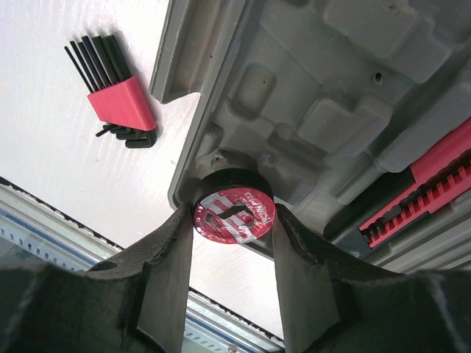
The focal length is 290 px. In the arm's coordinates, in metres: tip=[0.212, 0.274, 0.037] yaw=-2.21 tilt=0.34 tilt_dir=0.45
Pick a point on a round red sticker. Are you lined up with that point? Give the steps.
Round red sticker: pixel (235, 214)
Where the gripper would land: (234, 208)
Gap right in the image ~ 0.004 m
Gap up in the image ~ 0.010 m (measured parallel to the ground, though from here the point appears below the landing spot)
Image right, in the arm's axes = (cos(yaw), sin(yaw)) = (cos(-2.21), sin(-2.21)) = (-0.597, -0.803)
Image up, in the arm's axes = (-sin(yaw), cos(yaw)) = (0.803, -0.597)
Move = gap right * image right + gap up * image up = 0.004 * (-0.597, -0.803) + 0.010 * (0.803, -0.597) = (0.006, -0.009) m
New position = tip + move = (0.212, 0.274) + (0.006, -0.009) = (0.218, 0.265) m
Distance to move = sqrt(0.006**2 + (-0.009)**2) = 0.011 m
Lined up (within 0.02 m)? 0.011 < 0.02, so yes
